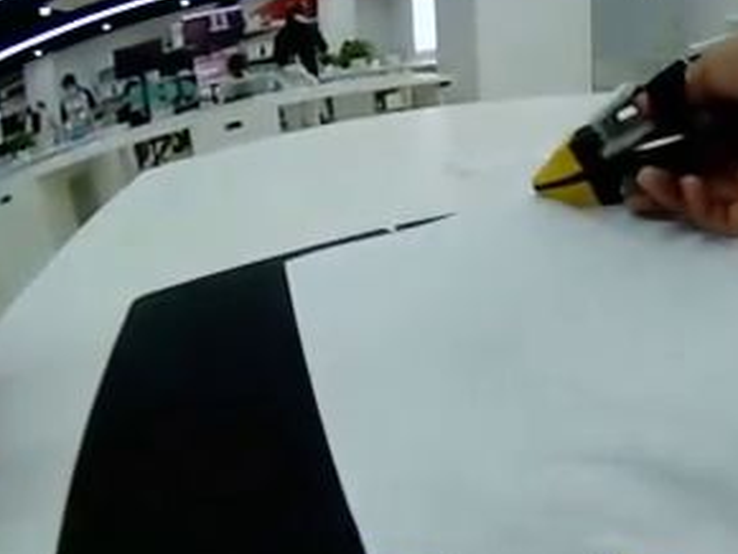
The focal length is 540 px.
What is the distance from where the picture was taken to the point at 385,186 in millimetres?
482

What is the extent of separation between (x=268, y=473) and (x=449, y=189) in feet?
1.063

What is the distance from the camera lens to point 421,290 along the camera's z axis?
0.266 metres

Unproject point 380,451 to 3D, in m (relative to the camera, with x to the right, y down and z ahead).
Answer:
(0.002, 0.055, 0.166)

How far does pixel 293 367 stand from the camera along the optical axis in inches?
8.97

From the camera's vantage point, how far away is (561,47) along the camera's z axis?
272.9cm

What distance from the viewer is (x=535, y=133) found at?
65.8cm

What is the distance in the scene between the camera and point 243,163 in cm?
76.2

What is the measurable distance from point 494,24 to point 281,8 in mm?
4597

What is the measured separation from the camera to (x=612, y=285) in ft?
0.749

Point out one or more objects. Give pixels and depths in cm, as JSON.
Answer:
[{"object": "page", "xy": [571, 377], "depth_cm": 17.7}]

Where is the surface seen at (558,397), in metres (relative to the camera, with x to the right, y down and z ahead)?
(0.063, 0.041, 0.169)

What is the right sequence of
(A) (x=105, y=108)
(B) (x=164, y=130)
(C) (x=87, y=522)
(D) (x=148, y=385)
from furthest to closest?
(A) (x=105, y=108), (B) (x=164, y=130), (D) (x=148, y=385), (C) (x=87, y=522)

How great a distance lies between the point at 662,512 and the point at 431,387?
9.6cm

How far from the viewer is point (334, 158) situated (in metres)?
0.663

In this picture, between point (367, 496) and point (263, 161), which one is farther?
point (263, 161)

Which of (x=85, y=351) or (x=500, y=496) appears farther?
(x=85, y=351)

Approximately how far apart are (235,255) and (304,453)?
0.232 meters
